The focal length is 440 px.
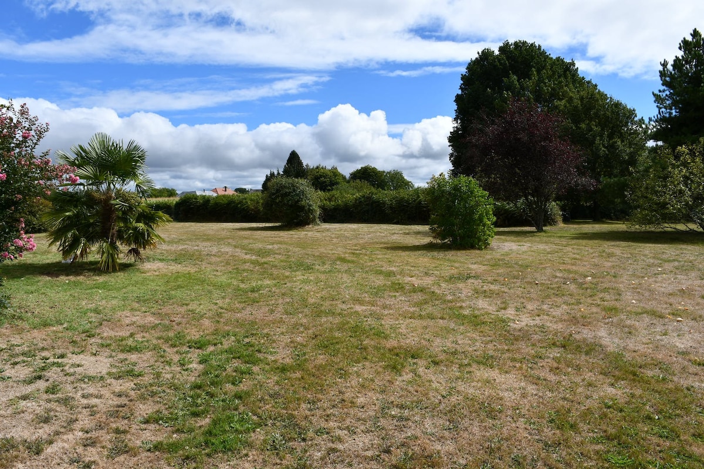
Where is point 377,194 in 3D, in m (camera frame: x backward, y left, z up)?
(-28.73, -1.65, 2.56)

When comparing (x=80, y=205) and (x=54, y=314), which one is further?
(x=80, y=205)

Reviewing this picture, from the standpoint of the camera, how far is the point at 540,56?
102 ft

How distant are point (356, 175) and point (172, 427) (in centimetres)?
6693

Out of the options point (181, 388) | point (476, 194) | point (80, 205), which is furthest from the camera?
point (476, 194)

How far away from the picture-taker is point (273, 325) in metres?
5.57

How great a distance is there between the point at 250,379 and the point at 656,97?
2215 centimetres

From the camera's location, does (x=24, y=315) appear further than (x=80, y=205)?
No

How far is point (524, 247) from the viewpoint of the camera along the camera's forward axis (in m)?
13.3

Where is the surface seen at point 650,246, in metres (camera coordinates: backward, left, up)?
(-13.17, -8.85, -0.36)

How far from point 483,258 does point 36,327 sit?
9.13m

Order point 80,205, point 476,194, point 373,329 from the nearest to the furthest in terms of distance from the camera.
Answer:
point 373,329
point 80,205
point 476,194

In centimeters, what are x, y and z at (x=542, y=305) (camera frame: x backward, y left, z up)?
(-647, -278, -103)

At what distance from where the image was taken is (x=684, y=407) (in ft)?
11.3

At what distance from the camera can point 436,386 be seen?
383 centimetres

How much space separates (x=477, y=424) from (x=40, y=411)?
3.33m

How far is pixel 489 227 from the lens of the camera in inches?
511

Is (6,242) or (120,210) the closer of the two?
(6,242)

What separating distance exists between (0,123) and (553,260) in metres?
11.0

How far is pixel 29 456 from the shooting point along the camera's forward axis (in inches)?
113

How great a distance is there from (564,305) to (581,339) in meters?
1.55

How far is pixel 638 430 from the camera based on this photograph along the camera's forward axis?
3113 mm

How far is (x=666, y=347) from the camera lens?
472cm
